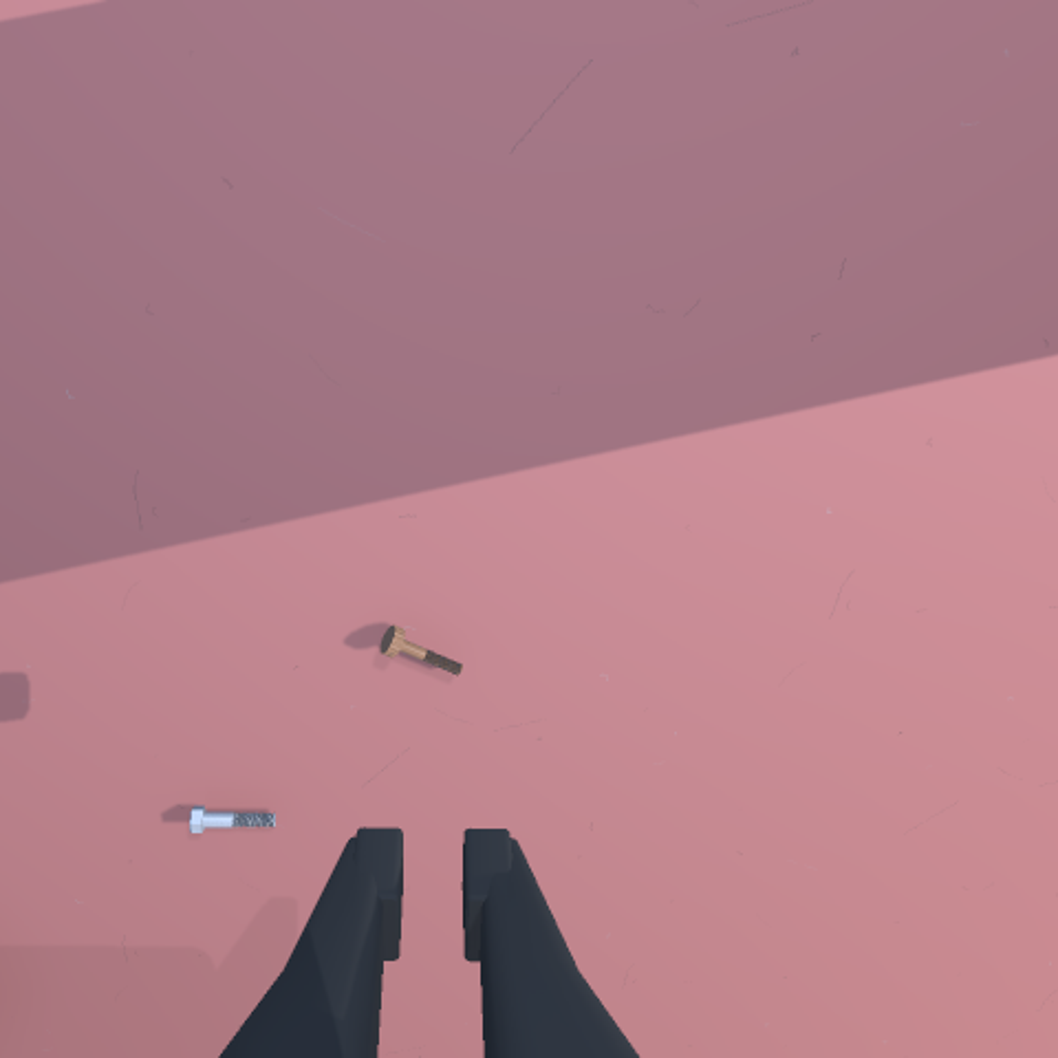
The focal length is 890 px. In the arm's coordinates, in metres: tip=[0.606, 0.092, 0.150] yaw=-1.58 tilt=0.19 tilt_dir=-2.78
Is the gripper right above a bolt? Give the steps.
Bolt: pixel (411, 649)
Spot straight below the gripper: (415, 599)
Error right in the picture: about -0.001 m
Error up in the picture: about -0.011 m
Picture right, in the arm's axes = (cos(yaw), sin(yaw)) = (cos(-1.58), sin(-1.58)) = (-0.009, -1.000)
Picture up, in the arm's axes = (-sin(yaw), cos(yaw)) = (1.000, -0.009)
Move = error right * picture right + error up * picture up = -0.001 * (-0.009, -1.000) + (-0.011) * (1.000, -0.009) = (-0.011, 0.001) m
New position = tip + move = (0.606, 0.092) + (-0.011, 0.001) = (0.595, 0.093) m
Length of the move = sqrt((-0.011)^2 + 0.001^2) = 0.011 m
Lined up (within 0.02 m)? 0.011 < 0.02, so yes
